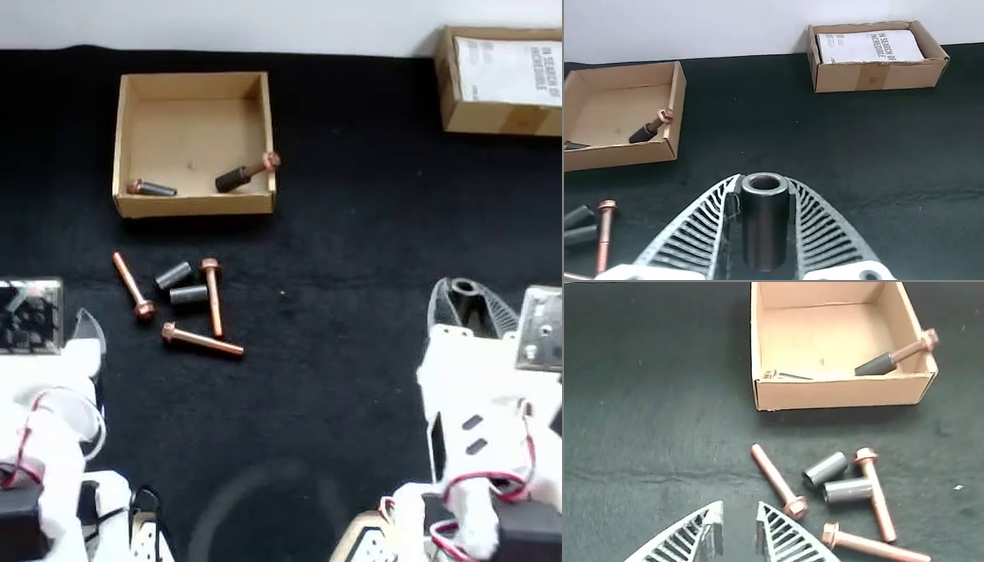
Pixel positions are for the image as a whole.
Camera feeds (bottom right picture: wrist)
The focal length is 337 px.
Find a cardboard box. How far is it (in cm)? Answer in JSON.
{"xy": [843, 392], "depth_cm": 28.4}
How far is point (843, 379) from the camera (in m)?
0.27
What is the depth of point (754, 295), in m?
0.32
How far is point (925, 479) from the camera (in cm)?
26.3
